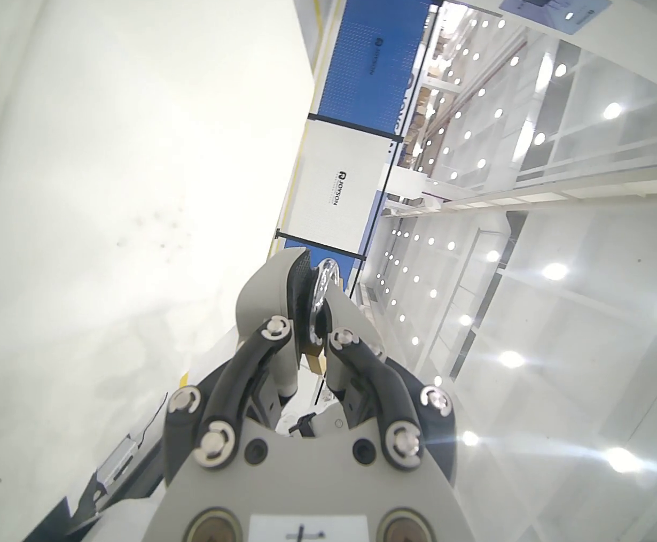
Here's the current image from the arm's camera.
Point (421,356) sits 10.20 m from the camera.
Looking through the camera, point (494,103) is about 8.05 m away.
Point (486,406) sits 7.89 m from the camera.
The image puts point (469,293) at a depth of 9.69 m.
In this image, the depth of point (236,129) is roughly 0.31 m.
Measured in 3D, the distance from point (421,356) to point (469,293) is 3.07 m.
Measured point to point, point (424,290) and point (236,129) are 11.34 m apart.
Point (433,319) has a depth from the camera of 10.17 m.
